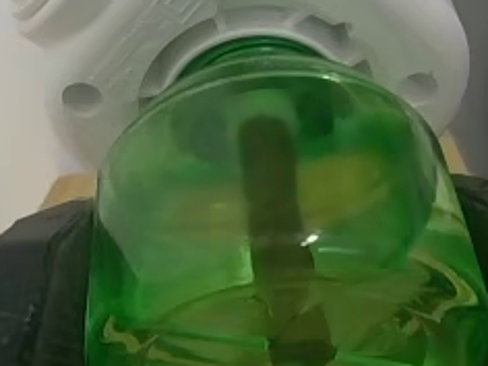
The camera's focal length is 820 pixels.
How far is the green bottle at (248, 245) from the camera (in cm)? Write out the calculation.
Real size ≈ 3.9 cm
Opposite edges: (94, 245), (470, 245)
Size in pixels = 470 − 94 = 376 px
Depth = focal length × real size ÷ size in pixels = 820 × 3.9 ÷ 376 = 8.5 cm
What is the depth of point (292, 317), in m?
0.082
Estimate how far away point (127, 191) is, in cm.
9.0
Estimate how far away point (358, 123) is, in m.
0.088
